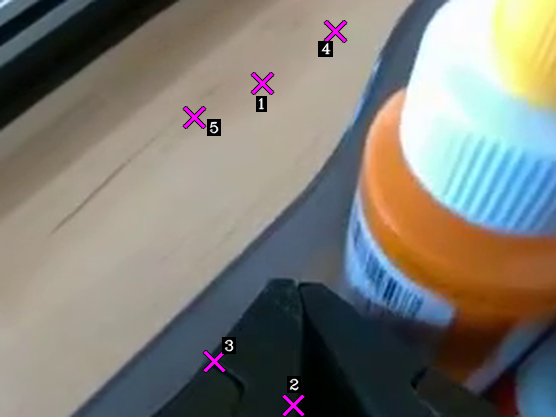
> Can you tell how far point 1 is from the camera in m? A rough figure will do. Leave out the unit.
0.20
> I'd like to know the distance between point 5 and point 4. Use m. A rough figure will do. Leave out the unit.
0.05
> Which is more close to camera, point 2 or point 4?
point 2
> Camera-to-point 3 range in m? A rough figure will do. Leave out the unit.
0.08
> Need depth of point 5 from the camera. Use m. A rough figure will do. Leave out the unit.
0.19
